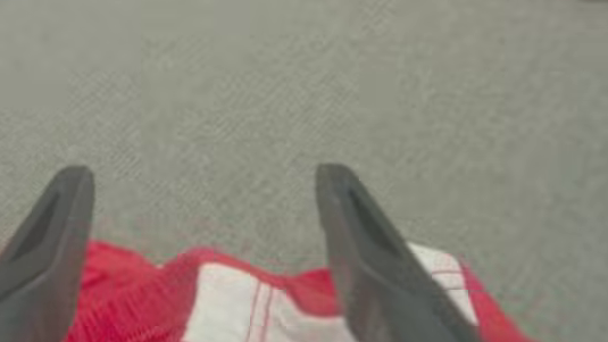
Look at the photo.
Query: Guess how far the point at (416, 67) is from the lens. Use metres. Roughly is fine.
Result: About 0.26 m from the camera.
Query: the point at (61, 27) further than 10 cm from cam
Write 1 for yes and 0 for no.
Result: 1
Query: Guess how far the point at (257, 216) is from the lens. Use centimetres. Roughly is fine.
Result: The camera is 22 cm from the point at (257, 216).
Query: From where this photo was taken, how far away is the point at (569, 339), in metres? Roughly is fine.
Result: The depth is 0.20 m.
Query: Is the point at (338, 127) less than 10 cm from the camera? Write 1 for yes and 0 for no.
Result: 0
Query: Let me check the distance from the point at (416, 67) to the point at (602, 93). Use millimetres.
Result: About 78 mm.
